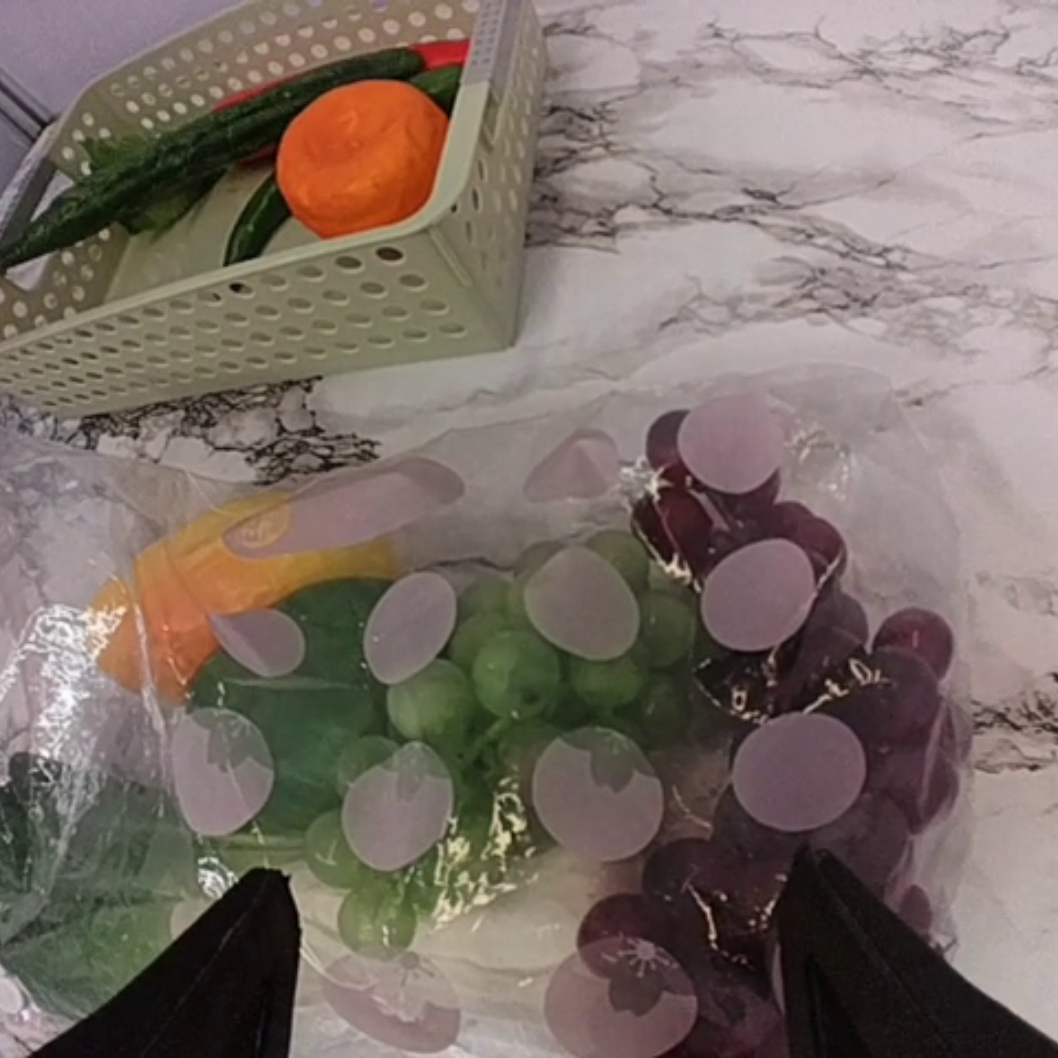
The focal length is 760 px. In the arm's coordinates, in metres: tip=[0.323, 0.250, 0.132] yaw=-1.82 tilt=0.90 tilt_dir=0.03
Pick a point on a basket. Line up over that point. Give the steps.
Basket: pixel (58, 331)
Going straight down, the gripper lands at: (673, 853)
Gap right in the image ≈ -0.212 m
Gap up in the image ≈ 0.181 m
Image right, in the arm's axes = (cos(yaw), sin(yaw)) = (cos(-1.82), sin(-1.82)) = (-0.247, -0.969)
Image up, in the arm's axes = (-sin(yaw), cos(yaw)) = (0.969, -0.247)
Move = gap right × image right + gap up × image up = -0.212 × (-0.247, -0.969) + 0.181 × (0.969, -0.247) = (0.228, 0.161) m
New position = tip + move = (0.323, 0.250) + (0.228, 0.161) = (0.551, 0.411) m
Length of the move = √(0.228² + 0.161²) = 0.279 m
Lined up before moving (within 0.02 m)? 0.279 ≥ 0.02, so no
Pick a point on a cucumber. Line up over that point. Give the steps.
Cucumber: pixel (195, 153)
Going straight down, the gripper lands at: (673, 853)
Gap right in the image ≈ -0.188 m
Gap up in the image ≈ 0.295 m
Image right, in the arm's axes = (cos(yaw), sin(yaw)) = (cos(-1.82), sin(-1.82)) = (-0.247, -0.969)
Image up, in the arm's axes = (-sin(yaw), cos(yaw)) = (0.969, -0.247)
Move = gap right × image right + gap up × image up = -0.188 × (-0.247, -0.969) + 0.295 × (0.969, -0.247) = (0.332, 0.109) m
New position = tip + move = (0.323, 0.250) + (0.332, 0.109) = (0.655, 0.359) m
Length of the move = √(0.332² + 0.109²) = 0.349 m
Lined up before moving (within 0.02 m)? 0.349 ≥ 0.02, so no
